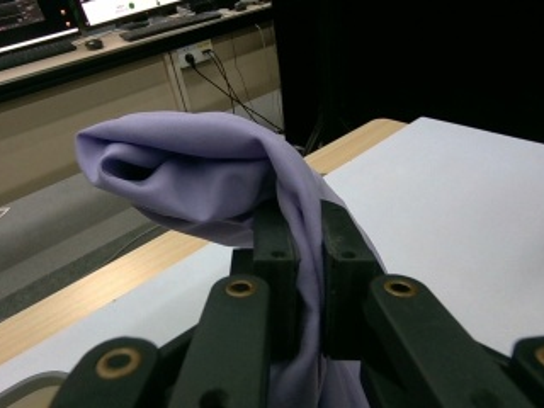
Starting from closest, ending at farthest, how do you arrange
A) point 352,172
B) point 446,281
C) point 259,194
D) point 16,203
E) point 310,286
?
point 310,286, point 259,194, point 446,281, point 352,172, point 16,203

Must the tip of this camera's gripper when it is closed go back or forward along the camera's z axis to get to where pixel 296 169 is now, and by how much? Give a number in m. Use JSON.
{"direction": "back", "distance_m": 0.018}

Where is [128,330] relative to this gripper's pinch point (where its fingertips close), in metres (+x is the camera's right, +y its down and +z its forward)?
(-0.159, 0.125, 0.270)

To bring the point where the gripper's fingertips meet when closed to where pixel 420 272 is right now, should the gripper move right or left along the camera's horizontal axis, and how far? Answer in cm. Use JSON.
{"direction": "right", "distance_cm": 14.9}

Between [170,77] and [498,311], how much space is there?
5.219 ft

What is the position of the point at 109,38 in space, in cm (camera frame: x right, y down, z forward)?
(-70.8, -72.3, 158.8)

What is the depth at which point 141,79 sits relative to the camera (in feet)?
5.12

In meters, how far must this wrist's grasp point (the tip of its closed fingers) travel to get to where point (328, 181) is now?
0.46

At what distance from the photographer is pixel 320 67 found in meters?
1.50

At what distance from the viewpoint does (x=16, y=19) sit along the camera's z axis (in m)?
1.50

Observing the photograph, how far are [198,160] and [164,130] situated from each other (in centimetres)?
1.6

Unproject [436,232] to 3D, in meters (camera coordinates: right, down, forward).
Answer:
(0.193, 0.033, 0.436)

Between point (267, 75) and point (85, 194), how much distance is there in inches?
47.93

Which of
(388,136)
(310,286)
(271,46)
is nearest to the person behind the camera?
(310,286)

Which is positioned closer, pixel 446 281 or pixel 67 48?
pixel 446 281

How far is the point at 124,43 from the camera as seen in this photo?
4.774 feet

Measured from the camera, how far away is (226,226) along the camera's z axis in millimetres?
116

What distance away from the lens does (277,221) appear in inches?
3.76

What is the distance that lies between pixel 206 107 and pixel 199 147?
177.0 centimetres

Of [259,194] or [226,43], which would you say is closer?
[259,194]

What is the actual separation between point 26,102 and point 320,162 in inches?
48.12

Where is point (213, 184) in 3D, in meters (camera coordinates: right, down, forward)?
(-0.017, -0.006, 0.106)

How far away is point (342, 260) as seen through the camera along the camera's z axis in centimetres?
7.8

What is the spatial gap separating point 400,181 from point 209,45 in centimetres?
137.9

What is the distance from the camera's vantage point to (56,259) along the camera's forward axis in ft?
5.35

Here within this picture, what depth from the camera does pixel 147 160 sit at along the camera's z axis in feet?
0.35

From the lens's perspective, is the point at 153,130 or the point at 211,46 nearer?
the point at 153,130
